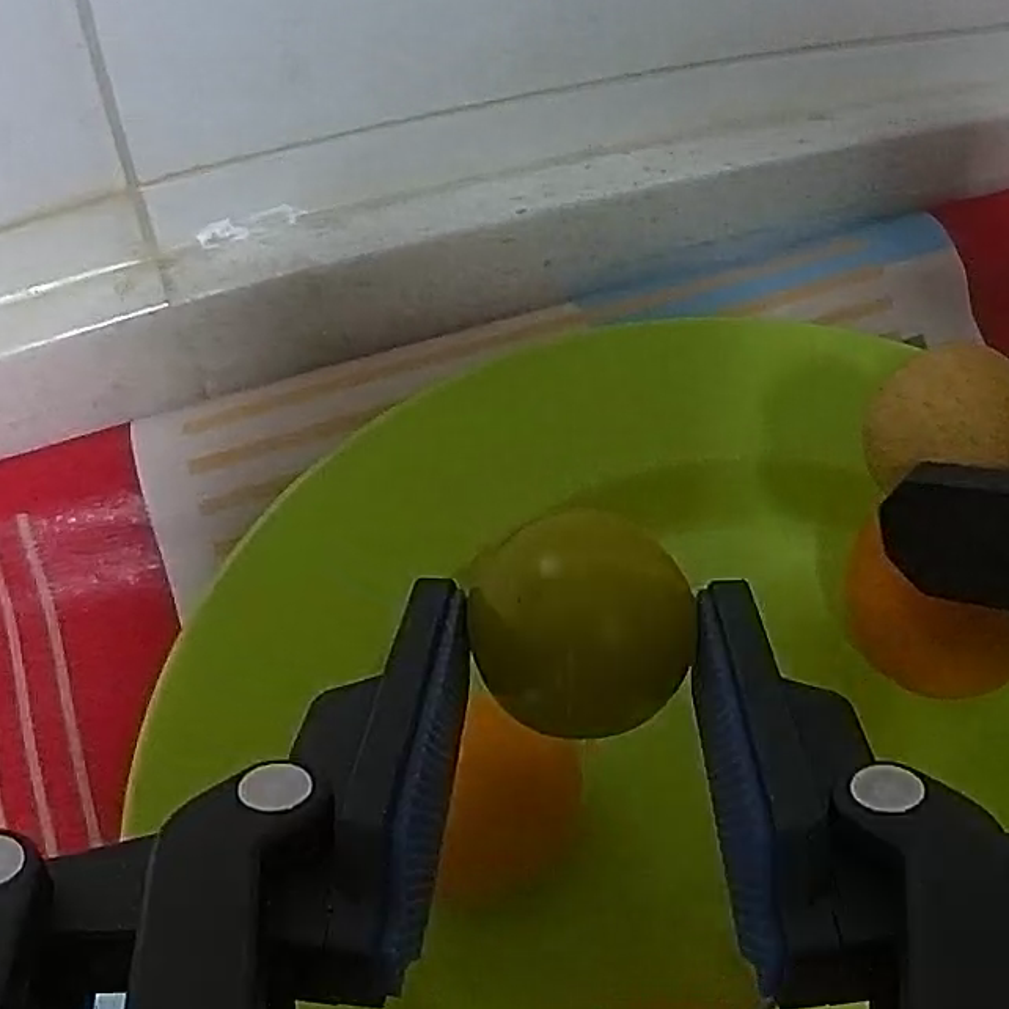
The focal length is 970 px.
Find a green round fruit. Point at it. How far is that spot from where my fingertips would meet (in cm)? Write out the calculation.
Where the fingertips would meet: pixel (578, 614), depth ~ 13.1 cm
Green round fruit: pixel (580, 621), depth ~ 10.7 cm
Forward = object depth - fingertip depth = 10.7 - 13.1 = -2.4 cm
Right of the fingertips ~ 0.0 cm
Down from the fingertips ~ -0.5 cm
Distance = sqrt(forward**2 + right**2 + down**2) = sqrt((-2.4)**2 + 0.0**2 + (-0.5)**2) = 2.5 cm
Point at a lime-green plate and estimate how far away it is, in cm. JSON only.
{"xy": [341, 555], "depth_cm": 16.8}
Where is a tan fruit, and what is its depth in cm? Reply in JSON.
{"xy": [950, 417], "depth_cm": 12.9}
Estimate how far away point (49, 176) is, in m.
0.159
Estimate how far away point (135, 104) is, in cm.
15.8
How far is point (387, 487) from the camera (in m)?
0.177
